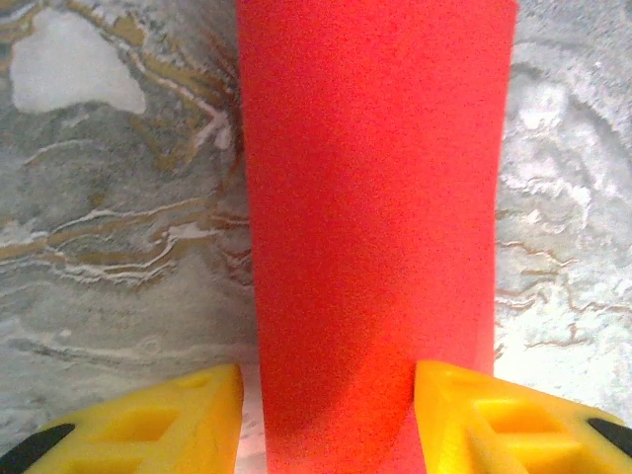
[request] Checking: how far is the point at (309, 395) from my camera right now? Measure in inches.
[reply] The point at (309, 395) sits about 3.8 in away.
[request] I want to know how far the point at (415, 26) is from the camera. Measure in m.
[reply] The point at (415, 26) sits about 0.092 m away.
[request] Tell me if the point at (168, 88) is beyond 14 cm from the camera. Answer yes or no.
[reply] No
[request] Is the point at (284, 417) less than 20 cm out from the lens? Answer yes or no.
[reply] Yes
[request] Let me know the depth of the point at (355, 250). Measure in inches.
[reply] Around 3.7 in.
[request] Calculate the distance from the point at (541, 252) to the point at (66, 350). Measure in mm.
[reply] Straight line: 151 mm.
